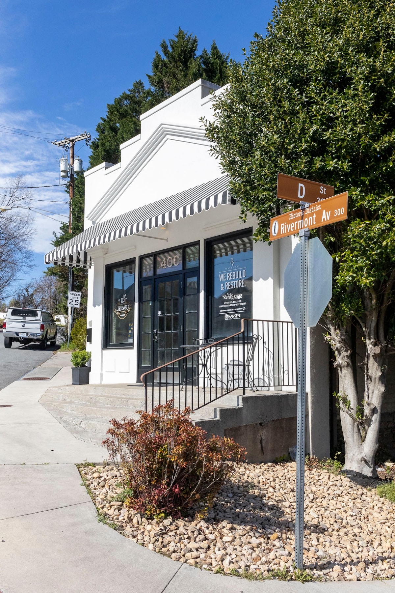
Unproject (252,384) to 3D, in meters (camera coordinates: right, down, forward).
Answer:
(0.79, 1.25, 7.07)

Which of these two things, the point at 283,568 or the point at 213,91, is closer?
the point at 283,568

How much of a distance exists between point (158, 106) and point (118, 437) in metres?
7.81

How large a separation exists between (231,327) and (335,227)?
8.97ft

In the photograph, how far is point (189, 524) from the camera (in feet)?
13.4

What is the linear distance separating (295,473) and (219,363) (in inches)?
101

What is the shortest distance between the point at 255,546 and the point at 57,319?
34.4 metres

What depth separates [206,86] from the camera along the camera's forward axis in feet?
30.0

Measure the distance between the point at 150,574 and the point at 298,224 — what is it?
271 centimetres

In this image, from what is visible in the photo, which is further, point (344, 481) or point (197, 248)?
point (197, 248)

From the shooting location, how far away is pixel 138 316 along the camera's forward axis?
408 inches

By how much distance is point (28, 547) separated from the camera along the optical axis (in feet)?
11.6

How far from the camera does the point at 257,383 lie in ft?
24.4

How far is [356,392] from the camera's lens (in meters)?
6.54

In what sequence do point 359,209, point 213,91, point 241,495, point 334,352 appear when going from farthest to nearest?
point 213,91 > point 334,352 > point 359,209 > point 241,495

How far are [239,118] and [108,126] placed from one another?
17.6 m

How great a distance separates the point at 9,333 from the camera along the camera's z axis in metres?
23.1

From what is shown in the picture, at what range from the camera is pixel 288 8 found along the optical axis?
615 centimetres

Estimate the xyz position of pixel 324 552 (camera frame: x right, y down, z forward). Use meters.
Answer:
(1.03, 2.07, 4.02)

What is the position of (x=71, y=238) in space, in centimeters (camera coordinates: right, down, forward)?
(-663, -307, 2603)

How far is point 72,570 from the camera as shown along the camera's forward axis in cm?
329

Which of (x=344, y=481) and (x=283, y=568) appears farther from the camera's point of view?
(x=344, y=481)

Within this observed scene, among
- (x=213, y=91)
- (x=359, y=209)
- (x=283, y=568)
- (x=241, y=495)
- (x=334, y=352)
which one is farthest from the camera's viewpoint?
(x=213, y=91)
